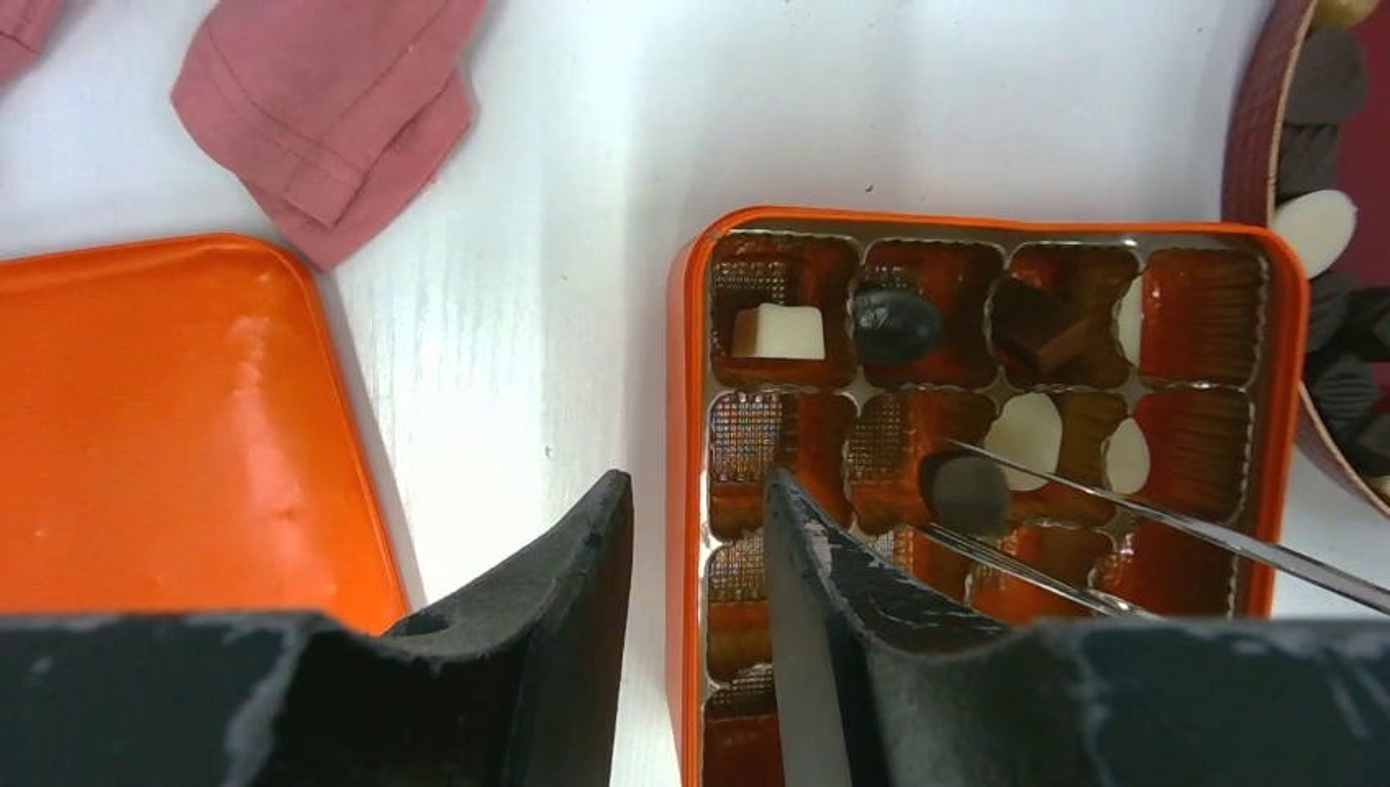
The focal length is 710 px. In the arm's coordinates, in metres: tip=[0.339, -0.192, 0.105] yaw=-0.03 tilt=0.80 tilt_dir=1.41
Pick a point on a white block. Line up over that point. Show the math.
White block: pixel (779, 332)
Going straight down, the gripper lands at: (674, 448)
Gap right in the picture ≈ 0.031 m
Gap up in the picture ≈ 0.032 m
Picture right, in the arm's axes = (cos(yaw), sin(yaw)) = (cos(-0.03), sin(-0.03)) = (1.000, -0.030)
Picture up, in the arm's axes = (-sin(yaw), cos(yaw)) = (0.030, 1.000)
Move = gap right · picture right + gap up · picture up = 0.031 · (1.000, -0.030) + 0.032 · (0.030, 1.000) = (0.032, 0.031) m
Target = tip + move = (0.339, -0.192) + (0.032, 0.031) = (0.371, -0.161) m
Length of the move = √(0.032² + 0.031²) = 0.045 m
Lined up before the move (within 0.02 m)? 0.045 ≥ 0.02, so no
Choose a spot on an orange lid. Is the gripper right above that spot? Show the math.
Orange lid: pixel (190, 500)
Going straight down, the gripper lands at: (674, 448)
Gap right in the picture ≈ -0.147 m
Gap up in the picture ≈ -0.019 m
Picture right, in the arm's axes = (cos(yaw), sin(yaw)) = (cos(-0.03), sin(-0.03)) = (1.000, -0.030)
Picture up, in the arm's axes = (-sin(yaw), cos(yaw)) = (0.030, 1.000)
Move = gap right · picture right + gap up · picture up = -0.147 · (1.000, -0.030) + (-0.019) · (0.030, 1.000) = (-0.148, -0.015) m
Target = tip + move = (0.339, -0.192) + (-0.148, -0.015) = (0.191, -0.207) m
Length of the move = √((-0.148)² + (-0.015)²) = 0.149 m
Lined up (within 0.02 m)? 0.149 ≥ 0.02, so no
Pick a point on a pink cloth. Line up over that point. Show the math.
Pink cloth: pixel (320, 97)
Going straight down, the gripper lands at: (674, 448)
Gap right in the picture ≈ -0.095 m
Gap up in the picture ≈ 0.096 m
Picture right, in the arm's axes = (cos(yaw), sin(yaw)) = (cos(-0.03), sin(-0.03)) = (1.000, -0.030)
Picture up, in the arm's axes = (-sin(yaw), cos(yaw)) = (0.030, 1.000)
Move = gap right · picture right + gap up · picture up = -0.095 · (1.000, -0.030) + 0.096 · (0.030, 1.000) = (-0.092, 0.099) m
Target = tip + move = (0.339, -0.192) + (-0.092, 0.099) = (0.247, -0.093) m
Length of the move = √((-0.092)² + 0.099²) = 0.135 m
Lined up before the move (within 0.02 m)? 0.135 ≥ 0.02, so no
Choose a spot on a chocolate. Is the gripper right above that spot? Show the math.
Chocolate: pixel (1040, 323)
Going straight down, the gripper lands at: (674, 448)
Gap right in the picture ≈ 0.115 m
Gap up in the picture ≈ 0.034 m
Picture right, in the arm's axes = (cos(yaw), sin(yaw)) = (cos(-0.03), sin(-0.03)) = (1.000, -0.030)
Picture up, in the arm's axes = (-sin(yaw), cos(yaw)) = (0.030, 1.000)
Move = gap right · picture right + gap up · picture up = 0.115 · (1.000, -0.030) + 0.034 · (0.030, 1.000) = (0.116, 0.031) m
Target = tip + move = (0.339, -0.192) + (0.116, 0.031) = (0.455, -0.161) m
Length of the move = √(0.116² + 0.031²) = 0.120 m
Lined up (within 0.02 m)? 0.120 ≥ 0.02, so no
